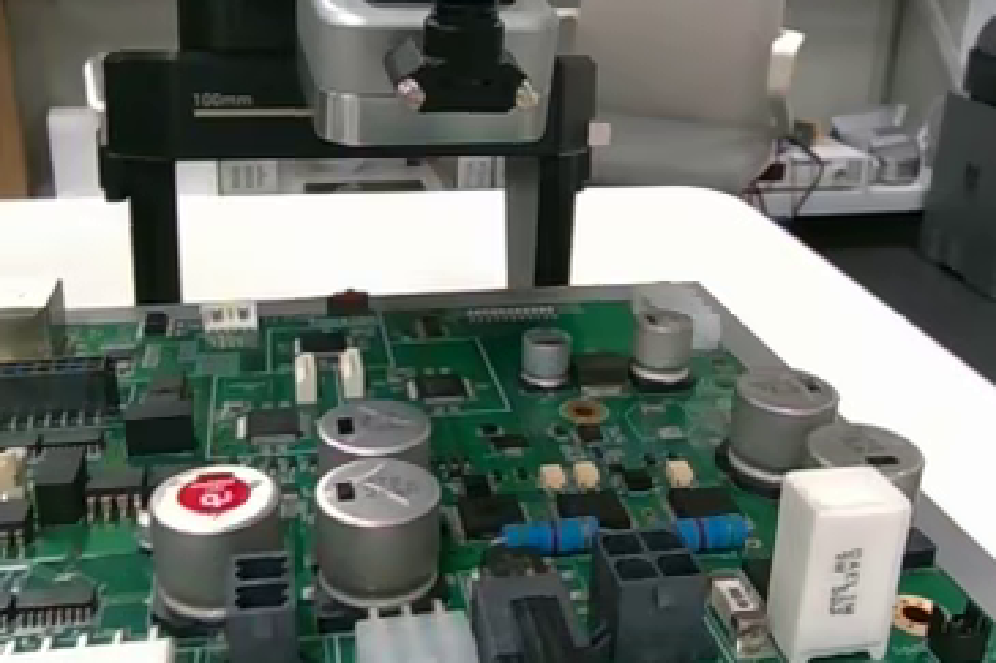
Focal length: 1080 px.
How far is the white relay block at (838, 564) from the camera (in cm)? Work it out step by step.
Actual size ≈ 2.5 cm
Edge pixels: (826, 657), (851, 467)
Apparent size = √((851 - 826)² + (657 - 467)²) = 192 px
Depth = focal length × actual size / apparent size = 1080 × 2.5 / 192 = 14.1 cm
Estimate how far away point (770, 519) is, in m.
0.17
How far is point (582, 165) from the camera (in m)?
0.26
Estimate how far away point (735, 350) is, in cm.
24.1
